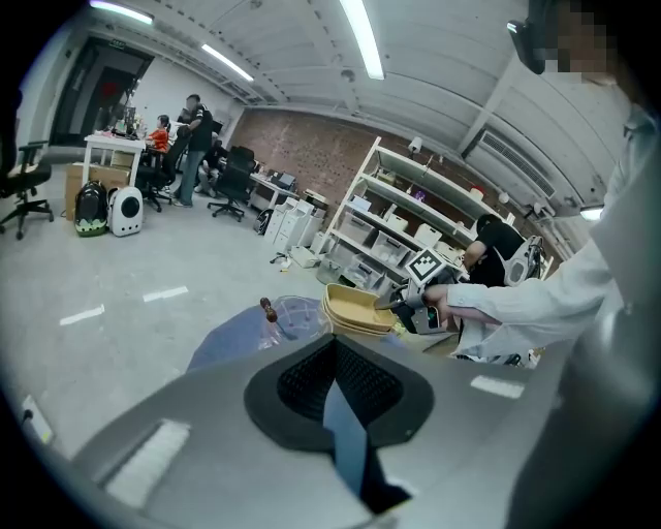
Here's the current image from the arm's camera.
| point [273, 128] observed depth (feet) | 9.6 |
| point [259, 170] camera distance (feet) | 9.5 |
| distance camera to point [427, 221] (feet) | 6.9 |
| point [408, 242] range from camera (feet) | 7.3 |
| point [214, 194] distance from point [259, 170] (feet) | 3.5 |
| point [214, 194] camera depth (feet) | 8.7 |
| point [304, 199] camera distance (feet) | 8.4 |
